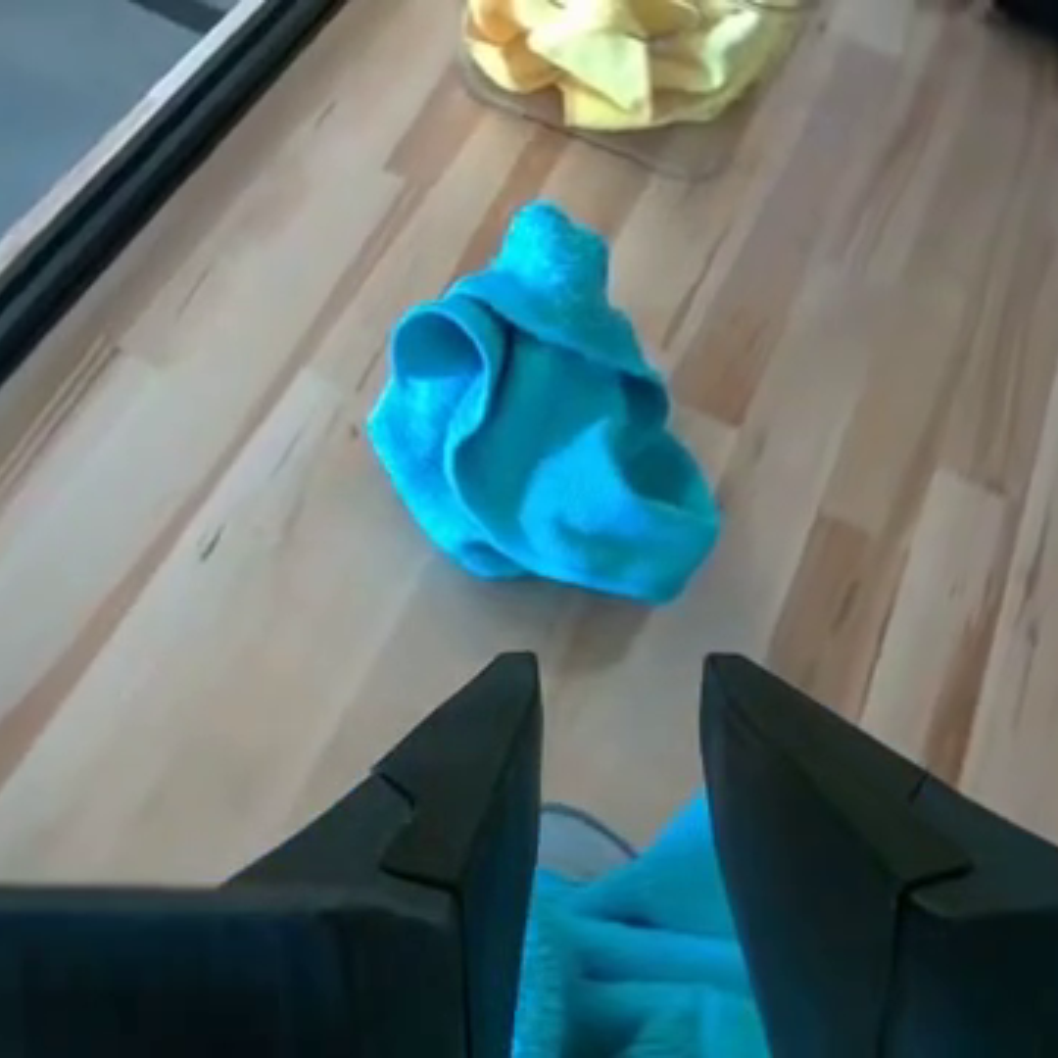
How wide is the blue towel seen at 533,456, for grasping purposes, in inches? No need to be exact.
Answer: Something like 4 inches.
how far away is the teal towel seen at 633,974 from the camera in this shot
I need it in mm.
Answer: About 236 millimetres from the camera.
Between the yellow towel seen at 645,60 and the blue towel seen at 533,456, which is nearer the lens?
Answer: Going with the blue towel.
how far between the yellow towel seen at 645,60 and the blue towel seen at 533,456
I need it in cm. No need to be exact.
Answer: I'd say 21 centimetres.
